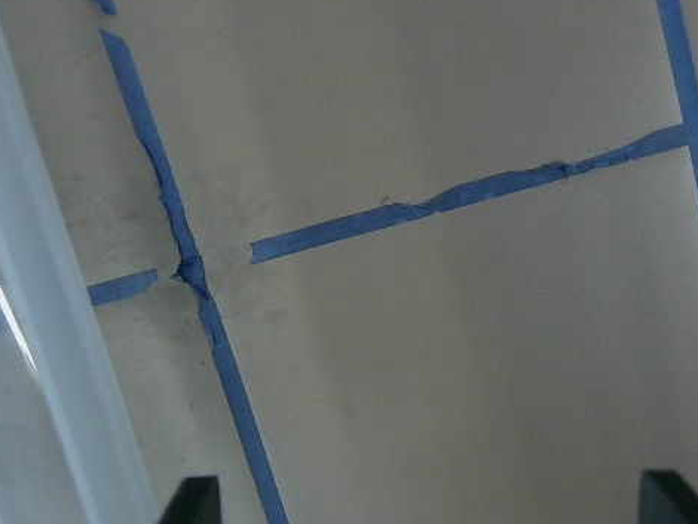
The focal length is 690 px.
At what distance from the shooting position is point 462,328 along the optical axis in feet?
1.081

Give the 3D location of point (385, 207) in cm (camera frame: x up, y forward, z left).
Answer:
(2.6, 31.9, -1.7)

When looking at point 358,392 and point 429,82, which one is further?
point 358,392

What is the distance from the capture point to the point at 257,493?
354 mm

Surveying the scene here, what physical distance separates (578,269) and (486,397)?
7.7cm

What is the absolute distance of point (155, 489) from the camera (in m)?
0.357

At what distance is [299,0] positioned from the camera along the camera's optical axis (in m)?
0.301

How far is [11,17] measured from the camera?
1.013 feet

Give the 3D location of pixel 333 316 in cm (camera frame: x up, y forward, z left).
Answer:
(-2.6, 33.2, 0.7)

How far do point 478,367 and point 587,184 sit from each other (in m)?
0.101

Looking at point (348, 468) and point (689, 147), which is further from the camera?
point (348, 468)

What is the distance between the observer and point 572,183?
31.1cm

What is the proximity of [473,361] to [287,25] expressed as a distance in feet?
0.588

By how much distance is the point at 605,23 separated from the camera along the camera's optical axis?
29.5 cm

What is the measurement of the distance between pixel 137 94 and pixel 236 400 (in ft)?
0.502

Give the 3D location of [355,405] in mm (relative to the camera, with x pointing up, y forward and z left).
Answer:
(-71, 341, -3)

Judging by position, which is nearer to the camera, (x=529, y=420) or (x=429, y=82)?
(x=429, y=82)

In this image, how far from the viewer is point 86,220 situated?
0.328 metres

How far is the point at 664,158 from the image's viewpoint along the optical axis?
30.7cm

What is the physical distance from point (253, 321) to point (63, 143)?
0.120m

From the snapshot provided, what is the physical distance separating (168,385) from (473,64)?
0.692ft
